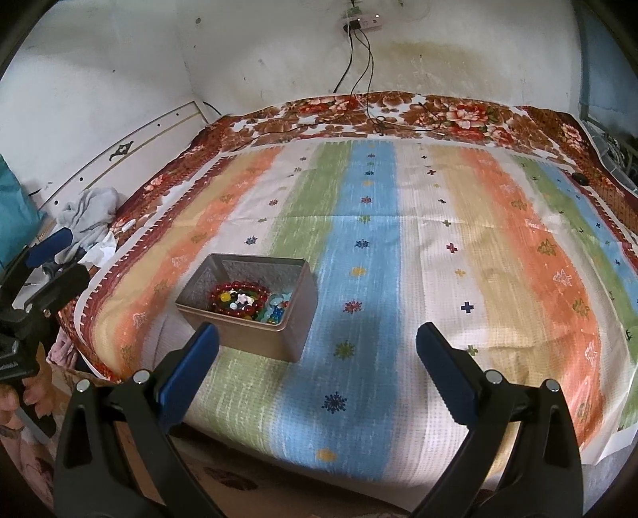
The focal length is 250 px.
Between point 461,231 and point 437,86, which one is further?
point 437,86

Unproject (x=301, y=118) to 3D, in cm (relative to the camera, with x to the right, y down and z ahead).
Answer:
(-7.6, -59.4, 92.5)

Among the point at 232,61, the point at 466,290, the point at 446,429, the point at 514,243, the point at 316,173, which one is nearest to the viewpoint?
the point at 446,429

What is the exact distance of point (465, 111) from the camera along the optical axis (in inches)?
27.68

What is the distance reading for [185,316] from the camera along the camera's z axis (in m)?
0.25

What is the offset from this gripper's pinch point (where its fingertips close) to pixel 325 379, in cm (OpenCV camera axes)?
(0.5, 8.6, 9.7)

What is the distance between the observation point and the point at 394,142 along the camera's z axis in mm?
658

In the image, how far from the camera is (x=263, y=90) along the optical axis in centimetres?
103.5

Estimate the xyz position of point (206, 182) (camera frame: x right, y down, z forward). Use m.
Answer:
(-0.347, -0.233, 0.673)

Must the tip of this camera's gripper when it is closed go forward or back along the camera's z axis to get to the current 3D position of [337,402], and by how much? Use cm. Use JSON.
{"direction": "forward", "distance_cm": 7.6}

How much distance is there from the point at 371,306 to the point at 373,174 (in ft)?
1.13

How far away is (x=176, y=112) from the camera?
0.97 metres

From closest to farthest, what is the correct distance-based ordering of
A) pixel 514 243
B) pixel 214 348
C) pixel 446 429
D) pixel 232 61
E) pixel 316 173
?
pixel 214 348 < pixel 446 429 < pixel 514 243 < pixel 316 173 < pixel 232 61

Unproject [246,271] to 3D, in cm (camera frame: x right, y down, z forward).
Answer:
(-9.5, 1.8, 31.1)

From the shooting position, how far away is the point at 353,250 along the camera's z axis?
1.182 feet

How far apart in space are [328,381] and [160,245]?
46.0 centimetres

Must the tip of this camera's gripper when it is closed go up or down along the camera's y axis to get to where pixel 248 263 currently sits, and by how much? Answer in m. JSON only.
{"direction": "up", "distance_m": 0.029}

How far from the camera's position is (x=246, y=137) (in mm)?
914

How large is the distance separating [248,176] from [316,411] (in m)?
0.59

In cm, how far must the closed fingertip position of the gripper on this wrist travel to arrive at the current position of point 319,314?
16.5

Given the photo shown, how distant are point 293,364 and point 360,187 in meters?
0.37

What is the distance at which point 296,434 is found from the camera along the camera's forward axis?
0.622 feet

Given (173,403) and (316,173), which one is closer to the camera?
(173,403)

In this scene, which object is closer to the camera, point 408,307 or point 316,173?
point 408,307

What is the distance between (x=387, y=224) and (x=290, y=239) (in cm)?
16.3

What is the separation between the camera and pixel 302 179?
0.55m

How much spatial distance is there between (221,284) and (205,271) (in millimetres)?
36
